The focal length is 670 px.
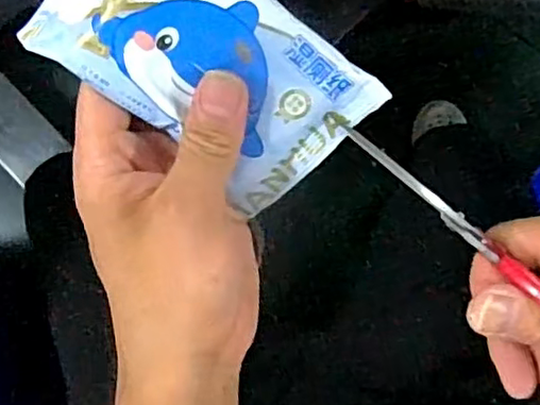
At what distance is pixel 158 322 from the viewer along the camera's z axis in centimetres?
27.0

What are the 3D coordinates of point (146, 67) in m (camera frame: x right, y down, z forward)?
(-0.052, -0.057, 0.271)

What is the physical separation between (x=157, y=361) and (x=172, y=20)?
0.137 m

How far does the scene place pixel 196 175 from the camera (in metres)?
0.267

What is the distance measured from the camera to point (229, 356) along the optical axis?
29.8 centimetres

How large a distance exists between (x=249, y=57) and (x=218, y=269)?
8.7cm

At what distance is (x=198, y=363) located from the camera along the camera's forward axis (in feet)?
0.906

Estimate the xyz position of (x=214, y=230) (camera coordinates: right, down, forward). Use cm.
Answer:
(-2.3, 1.0, 26.7)

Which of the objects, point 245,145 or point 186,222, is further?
point 245,145

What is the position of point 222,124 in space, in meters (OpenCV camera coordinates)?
(-0.021, -0.033, 0.276)

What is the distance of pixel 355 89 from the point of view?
29.2cm

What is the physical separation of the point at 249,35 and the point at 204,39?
0.061 feet

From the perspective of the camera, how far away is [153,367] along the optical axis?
274mm

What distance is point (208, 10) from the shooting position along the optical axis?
266mm

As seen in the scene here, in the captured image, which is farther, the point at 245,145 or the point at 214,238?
the point at 245,145

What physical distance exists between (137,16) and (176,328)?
0.126 meters

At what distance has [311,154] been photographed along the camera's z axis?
305mm

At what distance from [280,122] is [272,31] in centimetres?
4.1

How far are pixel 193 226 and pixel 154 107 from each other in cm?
5.7

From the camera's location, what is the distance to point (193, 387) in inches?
11.00
